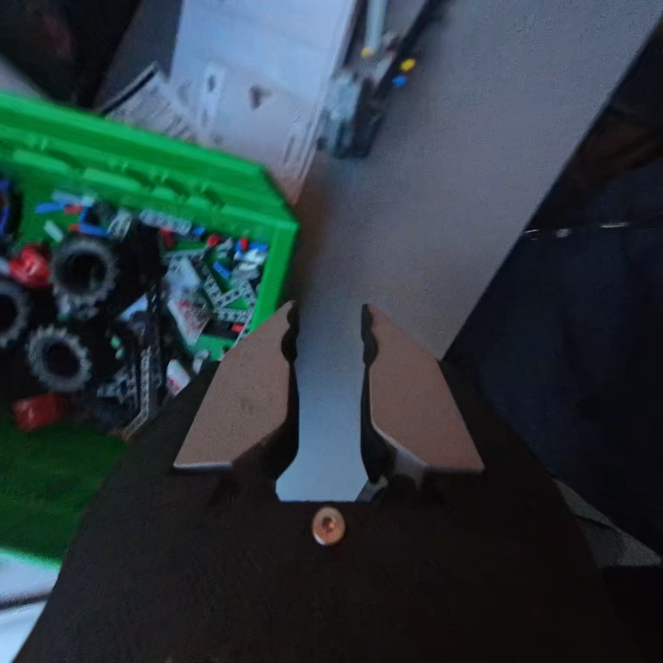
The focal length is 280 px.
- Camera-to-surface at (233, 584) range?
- about 4.3 cm
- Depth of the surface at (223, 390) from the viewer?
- about 8.3 cm
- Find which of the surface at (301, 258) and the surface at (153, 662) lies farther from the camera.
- the surface at (301, 258)
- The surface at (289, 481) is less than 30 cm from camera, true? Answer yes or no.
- yes
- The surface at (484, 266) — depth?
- about 23.9 cm
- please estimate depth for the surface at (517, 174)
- about 23.7 cm
